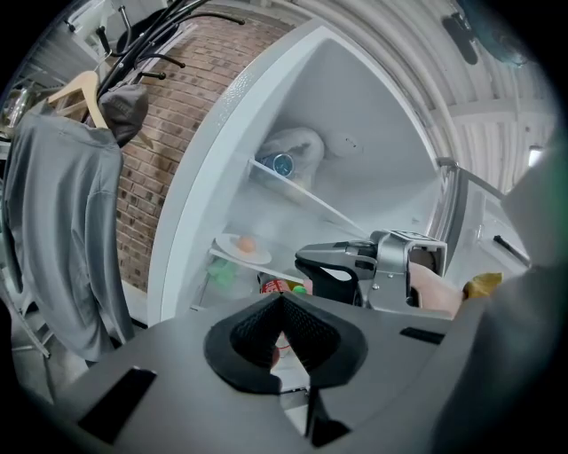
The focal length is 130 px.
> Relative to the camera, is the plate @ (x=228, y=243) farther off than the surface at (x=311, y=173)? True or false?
false
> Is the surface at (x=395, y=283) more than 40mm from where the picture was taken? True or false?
true
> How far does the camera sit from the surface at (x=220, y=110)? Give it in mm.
89mm
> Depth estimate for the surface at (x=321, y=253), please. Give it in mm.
162mm
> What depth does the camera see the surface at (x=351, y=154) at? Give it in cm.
36.0cm
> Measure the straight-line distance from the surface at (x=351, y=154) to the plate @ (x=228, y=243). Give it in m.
0.438m
